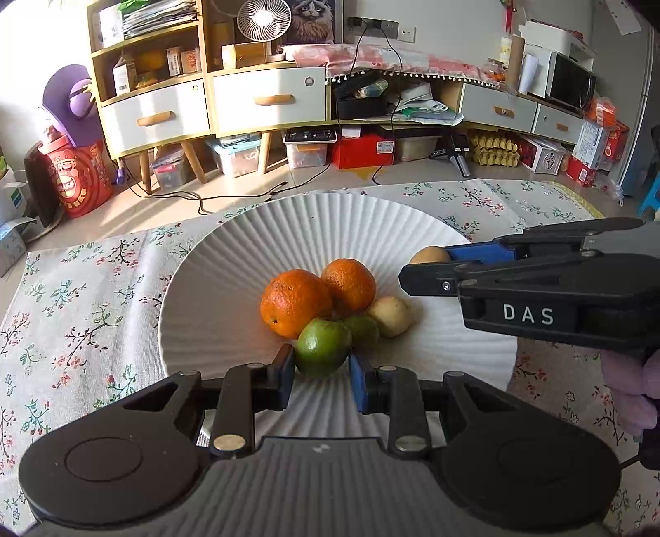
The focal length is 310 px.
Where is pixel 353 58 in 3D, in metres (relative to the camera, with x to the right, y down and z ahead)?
(0.108, -0.738, 0.813)

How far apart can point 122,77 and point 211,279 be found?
3.215 feet

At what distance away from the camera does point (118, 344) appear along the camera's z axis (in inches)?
7.32

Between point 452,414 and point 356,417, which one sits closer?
point 452,414

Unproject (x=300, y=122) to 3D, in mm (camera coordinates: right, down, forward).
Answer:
(-68, -538, 937)

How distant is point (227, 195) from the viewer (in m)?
0.979

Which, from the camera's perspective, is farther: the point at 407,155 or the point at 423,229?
the point at 407,155

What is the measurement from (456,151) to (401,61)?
1.386 feet

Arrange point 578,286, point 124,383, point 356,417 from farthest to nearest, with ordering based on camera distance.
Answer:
point 124,383
point 356,417
point 578,286

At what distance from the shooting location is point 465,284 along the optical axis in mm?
110

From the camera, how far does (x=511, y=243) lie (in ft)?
0.495

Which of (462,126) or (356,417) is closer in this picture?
(356,417)

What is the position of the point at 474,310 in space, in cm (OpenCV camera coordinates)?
(5.9, 1.1, 10.7)

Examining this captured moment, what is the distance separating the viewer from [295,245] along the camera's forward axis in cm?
22.8

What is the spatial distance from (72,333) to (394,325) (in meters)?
0.248

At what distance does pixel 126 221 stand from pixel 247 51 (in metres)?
0.684

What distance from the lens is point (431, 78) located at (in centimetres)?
97.4

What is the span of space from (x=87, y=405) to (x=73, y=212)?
117.7 cm

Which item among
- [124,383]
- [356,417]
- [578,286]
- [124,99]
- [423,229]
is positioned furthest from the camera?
[124,99]

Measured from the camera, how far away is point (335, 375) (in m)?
0.172

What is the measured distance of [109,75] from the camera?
659mm

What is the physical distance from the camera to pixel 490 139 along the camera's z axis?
1.125 m

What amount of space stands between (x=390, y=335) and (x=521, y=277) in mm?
97
